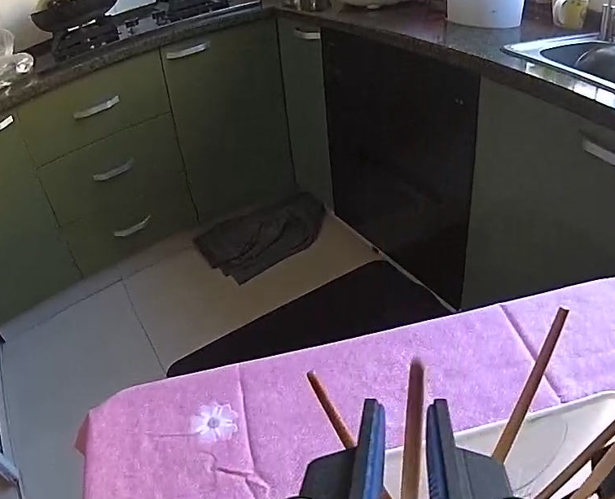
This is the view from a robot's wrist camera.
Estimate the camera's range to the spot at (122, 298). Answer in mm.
1695
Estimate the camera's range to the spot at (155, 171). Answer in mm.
1631
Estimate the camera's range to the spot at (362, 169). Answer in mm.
1479
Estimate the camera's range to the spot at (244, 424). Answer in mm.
406
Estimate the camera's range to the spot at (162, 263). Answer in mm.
1821
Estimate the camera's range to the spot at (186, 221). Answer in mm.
1799
